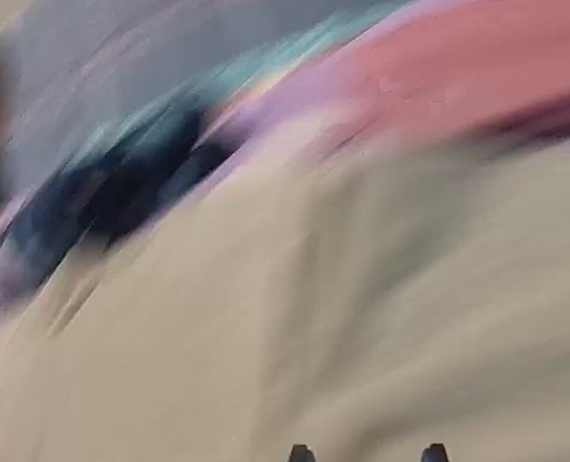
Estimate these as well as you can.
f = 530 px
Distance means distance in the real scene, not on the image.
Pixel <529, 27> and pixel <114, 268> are 0.343m apart.
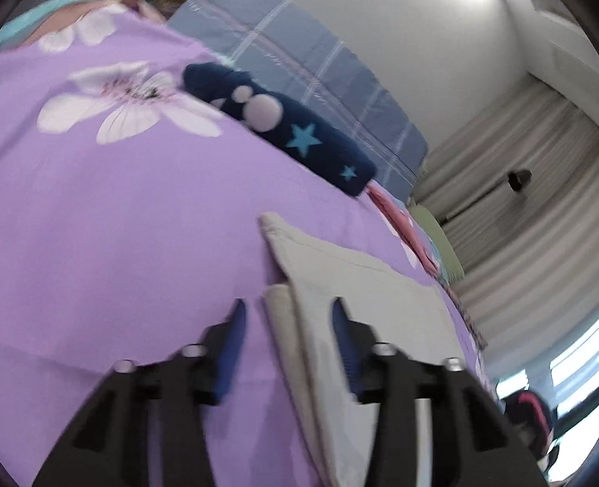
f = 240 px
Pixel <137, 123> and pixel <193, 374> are 0.204m apart.
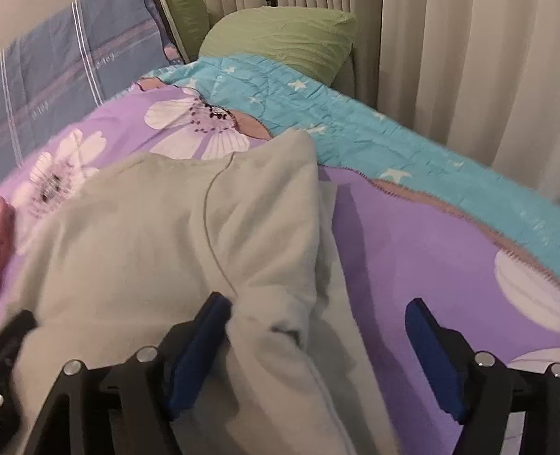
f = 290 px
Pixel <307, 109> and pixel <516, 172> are 0.427m apart.
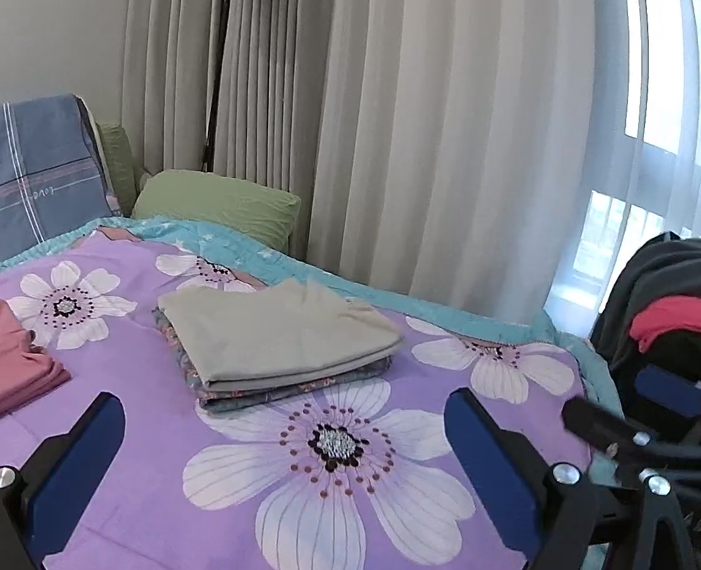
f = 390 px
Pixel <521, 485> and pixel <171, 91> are 1.415m apart.
